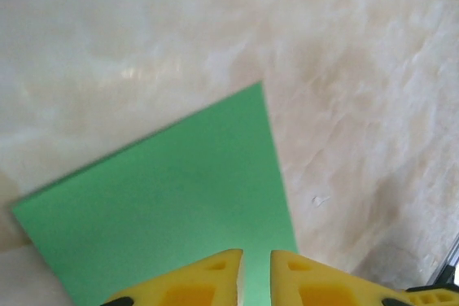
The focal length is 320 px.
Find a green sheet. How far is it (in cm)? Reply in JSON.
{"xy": [192, 192], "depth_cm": 12.4}
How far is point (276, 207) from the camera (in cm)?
16.2
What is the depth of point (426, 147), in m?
0.308
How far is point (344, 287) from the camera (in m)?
0.070
